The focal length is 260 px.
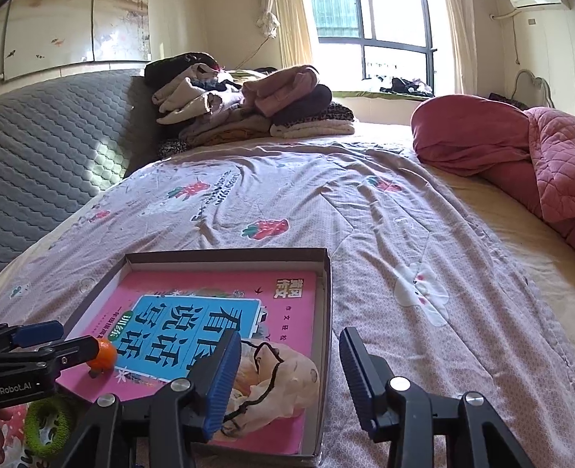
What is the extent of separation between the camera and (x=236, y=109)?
1.20m

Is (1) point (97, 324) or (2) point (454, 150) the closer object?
(1) point (97, 324)

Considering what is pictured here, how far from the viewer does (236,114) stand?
3.899 ft

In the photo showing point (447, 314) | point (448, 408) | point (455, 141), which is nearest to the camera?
point (448, 408)

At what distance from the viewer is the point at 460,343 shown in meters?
0.19

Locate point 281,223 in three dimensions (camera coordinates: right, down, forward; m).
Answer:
(-0.009, -0.018, 0.424)

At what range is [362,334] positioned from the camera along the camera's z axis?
0.22m

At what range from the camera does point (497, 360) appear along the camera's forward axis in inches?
6.13

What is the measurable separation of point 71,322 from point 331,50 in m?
3.51

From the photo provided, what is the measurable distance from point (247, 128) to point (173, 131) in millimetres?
418

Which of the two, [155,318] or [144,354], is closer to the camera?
[144,354]

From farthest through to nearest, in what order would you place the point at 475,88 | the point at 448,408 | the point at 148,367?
the point at 475,88 > the point at 148,367 > the point at 448,408

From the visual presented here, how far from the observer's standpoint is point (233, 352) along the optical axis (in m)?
0.10

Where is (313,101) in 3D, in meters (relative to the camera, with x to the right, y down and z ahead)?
(0.110, -0.599, 1.060)

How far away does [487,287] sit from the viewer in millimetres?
234

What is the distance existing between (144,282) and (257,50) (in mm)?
2666

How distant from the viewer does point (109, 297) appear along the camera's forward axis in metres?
0.30

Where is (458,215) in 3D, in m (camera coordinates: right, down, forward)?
(0.269, -0.037, 0.348)

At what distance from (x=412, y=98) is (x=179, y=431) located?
3.00 metres

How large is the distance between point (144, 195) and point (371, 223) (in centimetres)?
57.4

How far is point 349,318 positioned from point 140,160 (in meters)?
1.24

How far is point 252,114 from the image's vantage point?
120.1cm

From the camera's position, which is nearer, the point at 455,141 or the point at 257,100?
the point at 455,141
